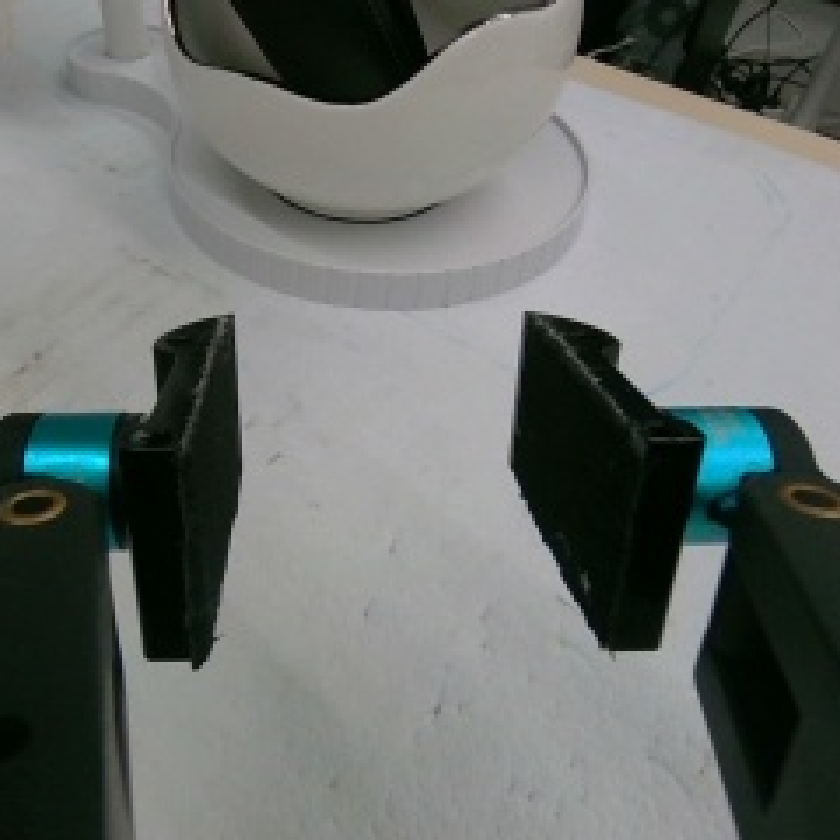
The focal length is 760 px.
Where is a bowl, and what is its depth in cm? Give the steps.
Position in the image: (365, 162)
Edge pixels: (183, 110), (551, 110)
Apparent span = 551 - 183 = 368 px
Actual span ≈ 11.5 cm
Depth = focal length × actual span / apparent span = 760 × 11.5 / 368 = 23.8 cm
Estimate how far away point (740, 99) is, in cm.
169.5
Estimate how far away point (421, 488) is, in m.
0.209
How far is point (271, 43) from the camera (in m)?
0.214
